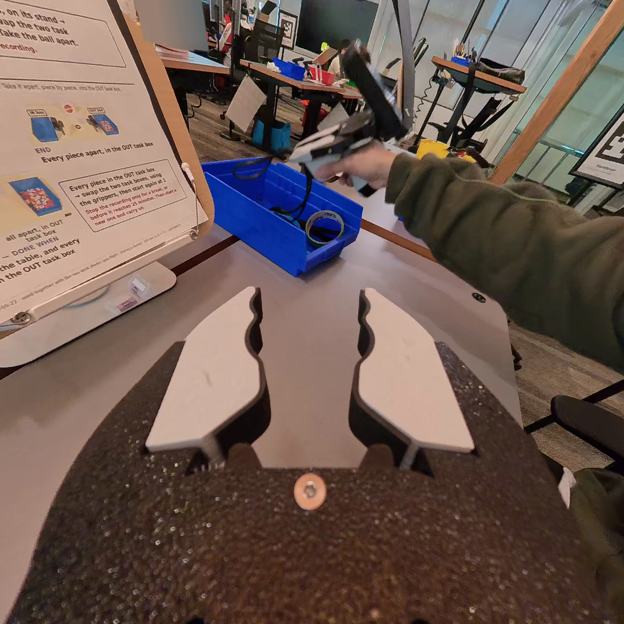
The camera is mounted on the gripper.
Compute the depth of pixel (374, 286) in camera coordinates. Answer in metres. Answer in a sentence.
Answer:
Pixel (374, 286) appears at a camera distance of 0.549 m.
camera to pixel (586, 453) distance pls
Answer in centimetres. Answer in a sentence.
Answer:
Pixel (586, 453) has a depth from the camera of 129.5 cm.
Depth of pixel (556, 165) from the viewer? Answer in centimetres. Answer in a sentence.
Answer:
The range from the camera to pixel (556, 165) is 467.5 cm.
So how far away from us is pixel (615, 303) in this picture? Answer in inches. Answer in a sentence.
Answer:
Pixel (615, 303) sits 10.7 in from the camera.
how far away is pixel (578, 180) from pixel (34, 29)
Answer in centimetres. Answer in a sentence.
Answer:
The segment joining pixel (34, 29) and pixel (578, 180) has a length of 639.4 cm.
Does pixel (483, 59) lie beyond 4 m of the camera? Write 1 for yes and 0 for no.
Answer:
0
